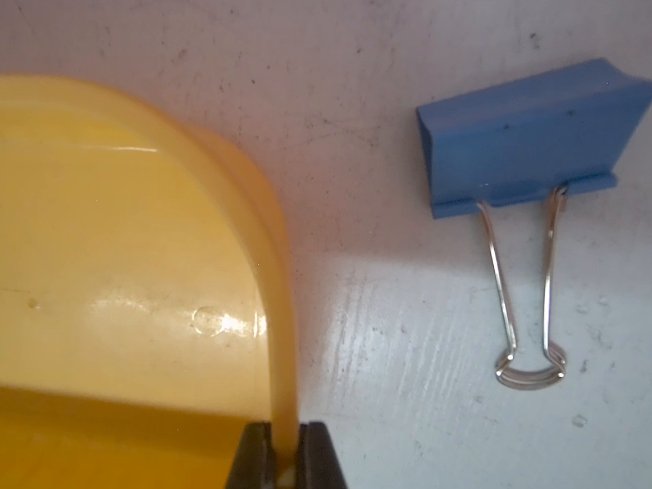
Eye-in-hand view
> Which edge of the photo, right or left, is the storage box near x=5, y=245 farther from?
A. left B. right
B
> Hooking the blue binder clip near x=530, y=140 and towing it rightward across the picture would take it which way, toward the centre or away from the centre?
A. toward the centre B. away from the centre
B
